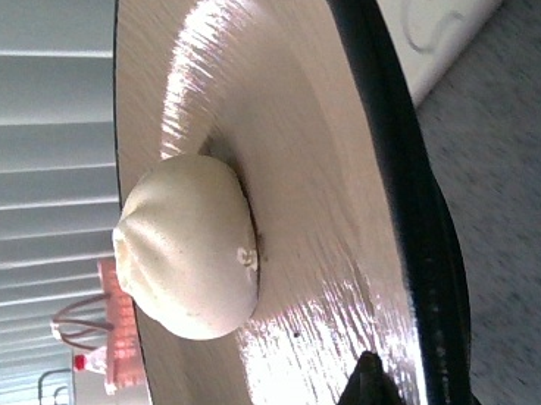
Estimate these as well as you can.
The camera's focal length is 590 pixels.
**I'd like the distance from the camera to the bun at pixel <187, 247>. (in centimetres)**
16.4 centimetres

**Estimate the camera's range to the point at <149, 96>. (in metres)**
0.230 metres

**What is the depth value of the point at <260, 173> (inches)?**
6.4 inches

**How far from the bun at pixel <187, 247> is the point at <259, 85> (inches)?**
1.9 inches

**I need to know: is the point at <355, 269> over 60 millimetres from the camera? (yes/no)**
yes

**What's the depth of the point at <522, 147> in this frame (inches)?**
8.3 inches

